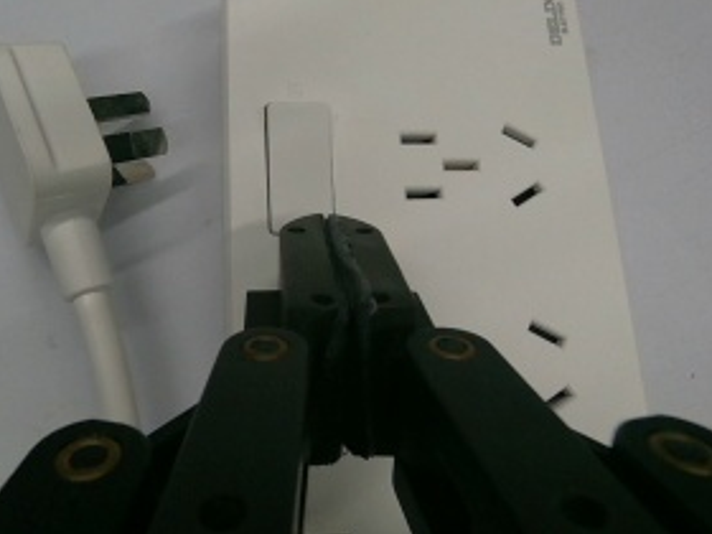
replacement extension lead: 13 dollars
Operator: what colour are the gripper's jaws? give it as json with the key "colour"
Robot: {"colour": "black"}
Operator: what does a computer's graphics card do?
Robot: it works out and draws the images that show up on the screen.
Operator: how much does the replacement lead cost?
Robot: 13 dollars
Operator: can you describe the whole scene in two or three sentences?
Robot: a white panel with socket slots and a flat rectangular switch lies on a plain pale surface. a white plug with metal prongs and a cable sits to its left. a dark gripper reaches in from the bottom with its jaws together.
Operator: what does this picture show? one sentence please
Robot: a robot gripper with its jaws closed is over a power strip, with a plug and its cable lying to the left.
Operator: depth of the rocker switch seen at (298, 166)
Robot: Roughly 117 millimetres.
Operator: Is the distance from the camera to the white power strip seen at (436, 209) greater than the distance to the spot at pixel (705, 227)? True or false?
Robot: False.
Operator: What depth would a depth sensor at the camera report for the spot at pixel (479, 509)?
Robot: Roughly 59 millimetres.
